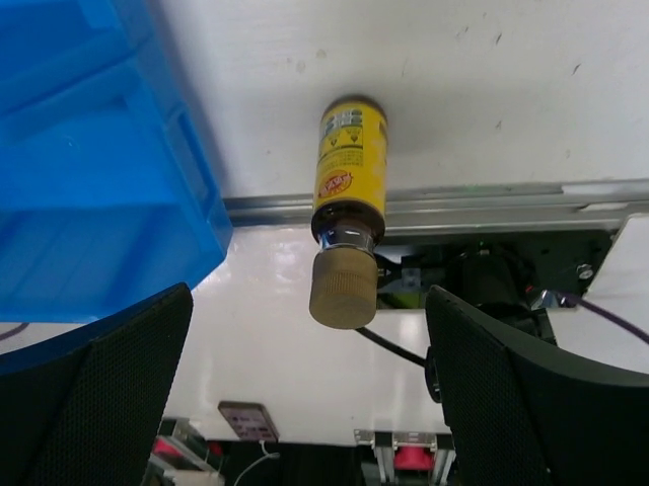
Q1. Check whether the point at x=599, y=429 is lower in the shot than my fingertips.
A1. yes

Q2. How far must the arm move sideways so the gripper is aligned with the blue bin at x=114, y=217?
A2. left 17.2 centimetres

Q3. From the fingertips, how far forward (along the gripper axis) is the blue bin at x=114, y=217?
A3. 14.7 centimetres

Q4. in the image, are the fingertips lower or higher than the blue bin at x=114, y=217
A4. lower

